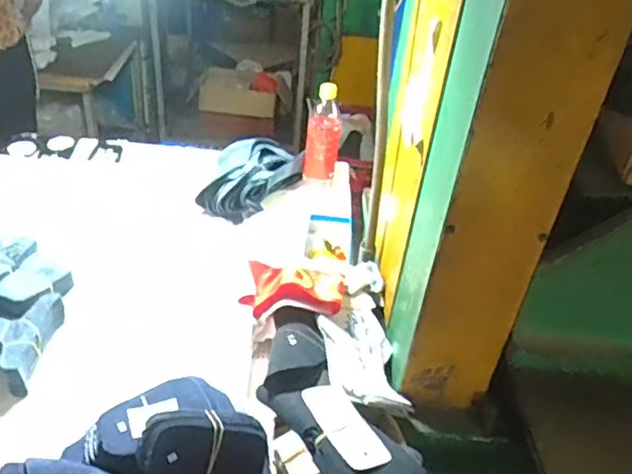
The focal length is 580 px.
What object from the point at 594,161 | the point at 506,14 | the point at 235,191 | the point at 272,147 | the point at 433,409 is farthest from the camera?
the point at 272,147

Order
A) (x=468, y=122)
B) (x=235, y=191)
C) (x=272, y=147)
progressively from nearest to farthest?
1. (x=468, y=122)
2. (x=235, y=191)
3. (x=272, y=147)

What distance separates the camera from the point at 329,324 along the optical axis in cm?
72.3

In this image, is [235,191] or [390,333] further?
[235,191]

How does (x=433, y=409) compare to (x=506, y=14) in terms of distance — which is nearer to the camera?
(x=506, y=14)

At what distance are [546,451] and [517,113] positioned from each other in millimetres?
359

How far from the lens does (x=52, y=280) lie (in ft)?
2.75

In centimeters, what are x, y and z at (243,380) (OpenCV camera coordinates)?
(-9.7, 19.2, 78.1)

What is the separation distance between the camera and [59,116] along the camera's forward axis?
2647 millimetres

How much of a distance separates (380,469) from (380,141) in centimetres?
41.1

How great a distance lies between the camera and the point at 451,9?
22.08 inches

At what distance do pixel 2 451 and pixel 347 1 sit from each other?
2375 millimetres

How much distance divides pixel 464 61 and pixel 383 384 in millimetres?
370

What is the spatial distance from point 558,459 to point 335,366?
25.3 centimetres

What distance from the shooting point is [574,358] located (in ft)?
2.08

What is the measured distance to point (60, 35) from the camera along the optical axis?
2501mm

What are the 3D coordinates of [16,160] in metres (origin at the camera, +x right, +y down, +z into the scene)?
(-0.618, -0.157, 1.186)

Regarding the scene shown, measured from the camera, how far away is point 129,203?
1.12m

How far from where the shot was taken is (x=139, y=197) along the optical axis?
3.701 ft

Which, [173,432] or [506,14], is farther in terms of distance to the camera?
[173,432]

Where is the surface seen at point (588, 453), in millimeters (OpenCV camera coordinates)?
(284, 226, 617)

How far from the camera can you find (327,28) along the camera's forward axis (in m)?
2.81

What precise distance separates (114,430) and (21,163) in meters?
0.84
